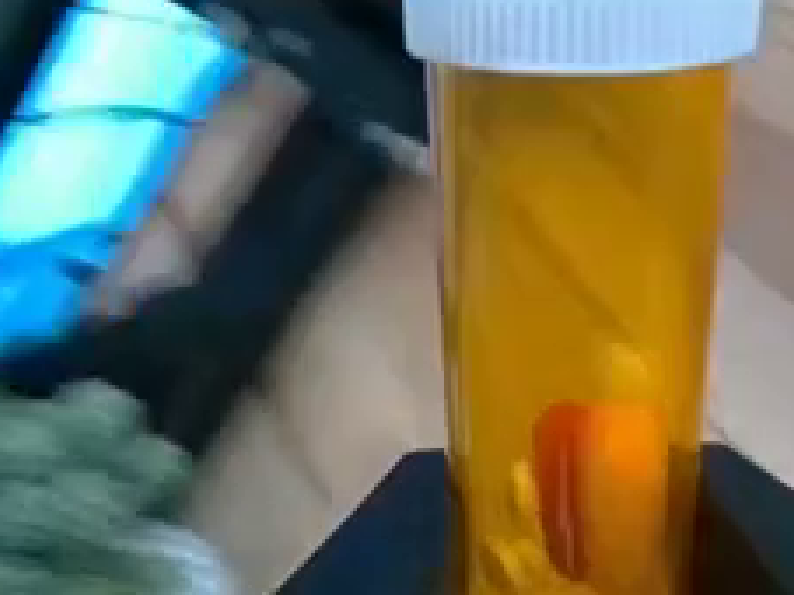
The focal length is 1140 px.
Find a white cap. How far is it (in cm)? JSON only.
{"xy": [585, 5], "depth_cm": 7.8}
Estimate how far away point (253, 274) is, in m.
0.454
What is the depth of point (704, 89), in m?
0.085
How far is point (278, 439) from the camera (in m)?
0.445
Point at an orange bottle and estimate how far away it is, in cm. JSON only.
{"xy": [582, 376], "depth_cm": 8.9}
